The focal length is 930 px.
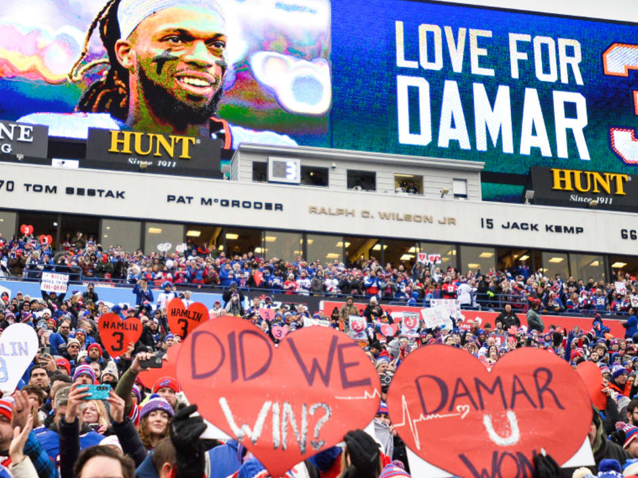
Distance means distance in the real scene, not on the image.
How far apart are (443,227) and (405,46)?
384 inches

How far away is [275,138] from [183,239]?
24.0 feet

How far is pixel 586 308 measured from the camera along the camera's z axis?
3233 centimetres

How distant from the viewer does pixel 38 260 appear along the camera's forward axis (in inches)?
1074

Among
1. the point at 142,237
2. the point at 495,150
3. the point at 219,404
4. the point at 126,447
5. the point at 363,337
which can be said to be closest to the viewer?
the point at 219,404

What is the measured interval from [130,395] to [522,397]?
2.77 meters

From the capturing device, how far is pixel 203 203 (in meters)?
36.8

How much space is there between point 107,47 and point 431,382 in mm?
37901

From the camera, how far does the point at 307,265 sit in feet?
107

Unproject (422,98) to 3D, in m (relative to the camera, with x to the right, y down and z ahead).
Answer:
(4.79, -6.50, 42.86)

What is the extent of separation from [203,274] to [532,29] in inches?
981

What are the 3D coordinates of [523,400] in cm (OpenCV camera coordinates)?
(98, 77, 447)

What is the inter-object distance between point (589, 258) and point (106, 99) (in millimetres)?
22091

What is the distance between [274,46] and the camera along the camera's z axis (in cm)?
4206

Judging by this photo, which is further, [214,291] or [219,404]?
[214,291]

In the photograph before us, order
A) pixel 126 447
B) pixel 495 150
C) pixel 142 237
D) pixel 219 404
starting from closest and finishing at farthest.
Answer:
pixel 219 404 → pixel 126 447 → pixel 142 237 → pixel 495 150

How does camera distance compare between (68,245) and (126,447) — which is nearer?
(126,447)

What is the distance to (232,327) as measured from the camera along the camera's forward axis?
14.2 ft

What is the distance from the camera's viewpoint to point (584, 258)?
40.9 metres

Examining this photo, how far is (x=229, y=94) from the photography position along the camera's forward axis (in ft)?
134

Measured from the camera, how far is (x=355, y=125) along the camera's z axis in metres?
42.1

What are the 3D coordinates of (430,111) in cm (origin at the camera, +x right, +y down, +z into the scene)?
(517, -589, 4297)
